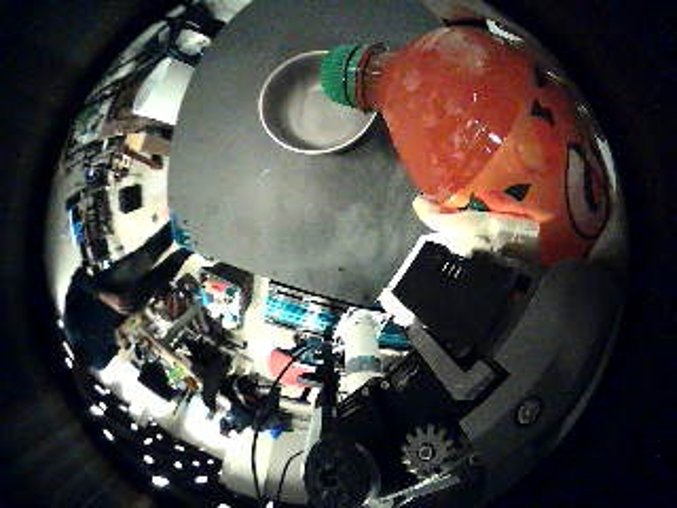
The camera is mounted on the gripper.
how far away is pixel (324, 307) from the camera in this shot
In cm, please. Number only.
45.4
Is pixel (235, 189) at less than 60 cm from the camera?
yes
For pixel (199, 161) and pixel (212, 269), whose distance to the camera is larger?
pixel (212, 269)
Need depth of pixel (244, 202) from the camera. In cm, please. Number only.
26.1
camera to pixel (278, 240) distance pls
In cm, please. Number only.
28.2
